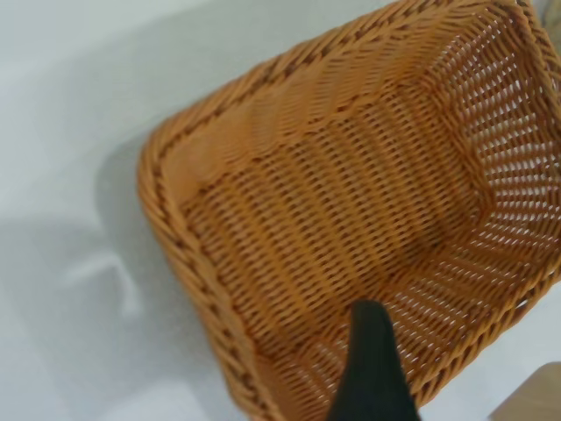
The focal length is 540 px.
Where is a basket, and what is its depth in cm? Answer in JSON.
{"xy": [379, 164], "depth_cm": 40.3}
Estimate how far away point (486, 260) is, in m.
0.39
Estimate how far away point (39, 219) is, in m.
0.32
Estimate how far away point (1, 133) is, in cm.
31.0
